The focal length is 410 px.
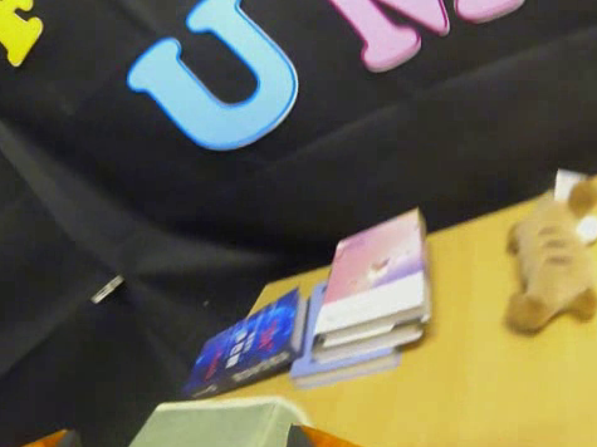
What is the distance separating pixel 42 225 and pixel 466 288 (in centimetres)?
111.4

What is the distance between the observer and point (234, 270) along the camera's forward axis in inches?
45.35

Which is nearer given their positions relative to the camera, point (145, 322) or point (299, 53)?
point (299, 53)

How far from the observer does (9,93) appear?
3.122ft

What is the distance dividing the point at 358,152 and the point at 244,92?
26.3 centimetres

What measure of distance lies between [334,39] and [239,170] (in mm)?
392

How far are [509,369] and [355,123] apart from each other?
552 mm

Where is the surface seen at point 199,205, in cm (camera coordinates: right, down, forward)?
(-24.1, -5.3, 99.2)

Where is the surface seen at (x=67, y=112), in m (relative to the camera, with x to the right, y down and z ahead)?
(-0.589, -0.362, 0.940)

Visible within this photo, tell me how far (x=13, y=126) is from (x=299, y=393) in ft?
3.844

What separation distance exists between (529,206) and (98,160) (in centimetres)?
102.9

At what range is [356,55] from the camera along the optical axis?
0.695 metres

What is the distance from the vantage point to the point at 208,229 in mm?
1042

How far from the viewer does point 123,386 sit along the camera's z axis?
993mm

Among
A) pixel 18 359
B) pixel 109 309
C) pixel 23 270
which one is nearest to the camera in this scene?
pixel 18 359

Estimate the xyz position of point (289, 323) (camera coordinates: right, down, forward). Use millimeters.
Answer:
(-11, 194, 687)

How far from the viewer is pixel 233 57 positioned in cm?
75.9

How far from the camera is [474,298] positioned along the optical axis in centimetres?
59.6

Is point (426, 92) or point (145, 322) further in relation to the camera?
point (145, 322)

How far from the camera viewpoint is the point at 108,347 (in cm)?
102.8

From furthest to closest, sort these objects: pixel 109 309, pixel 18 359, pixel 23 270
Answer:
pixel 109 309 > pixel 23 270 > pixel 18 359

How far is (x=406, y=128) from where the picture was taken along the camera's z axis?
0.744m

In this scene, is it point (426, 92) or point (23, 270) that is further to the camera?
point (23, 270)
